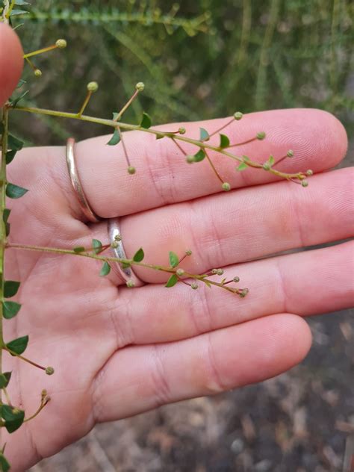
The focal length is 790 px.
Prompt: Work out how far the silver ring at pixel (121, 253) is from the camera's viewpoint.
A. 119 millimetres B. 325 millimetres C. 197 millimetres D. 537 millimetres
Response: C.

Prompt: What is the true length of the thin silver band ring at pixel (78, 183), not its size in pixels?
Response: 21 millimetres.

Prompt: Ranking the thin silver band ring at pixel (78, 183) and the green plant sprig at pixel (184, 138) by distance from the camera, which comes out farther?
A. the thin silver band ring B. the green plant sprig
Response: A.

